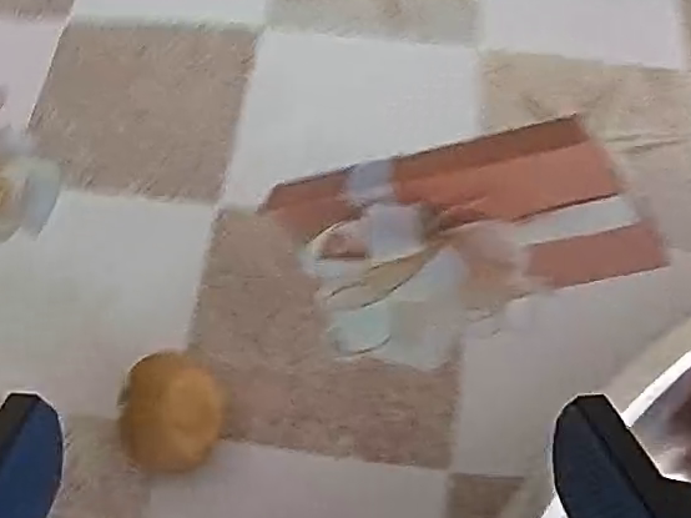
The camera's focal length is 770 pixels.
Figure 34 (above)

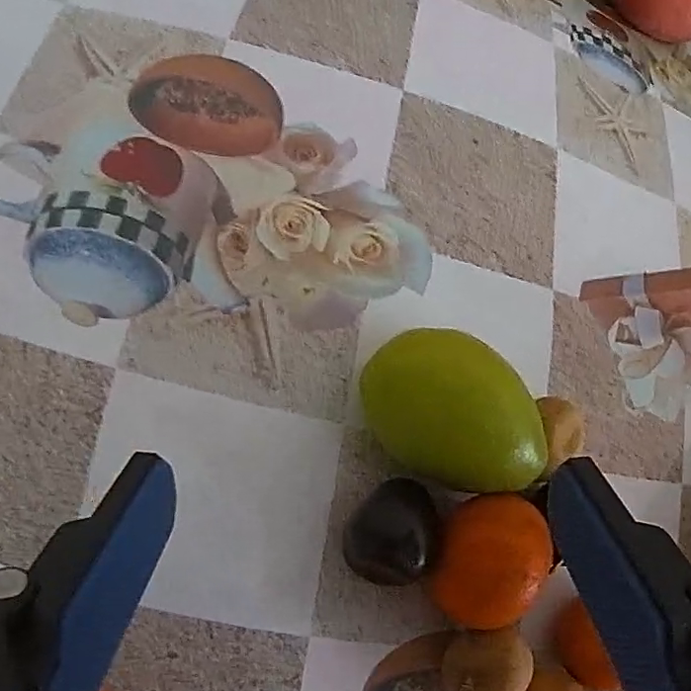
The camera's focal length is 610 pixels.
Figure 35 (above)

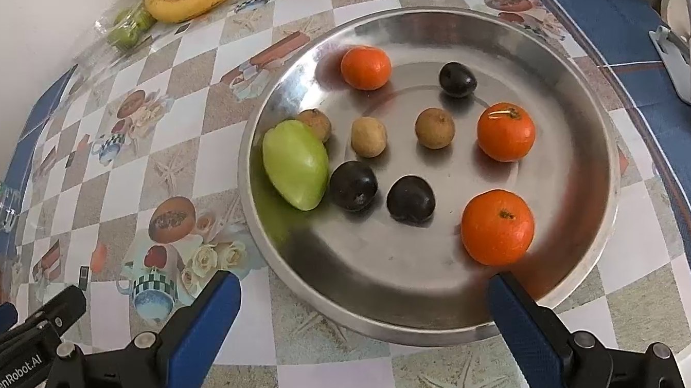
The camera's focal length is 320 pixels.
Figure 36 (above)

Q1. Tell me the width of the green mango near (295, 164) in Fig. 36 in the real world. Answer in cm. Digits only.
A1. 3.8

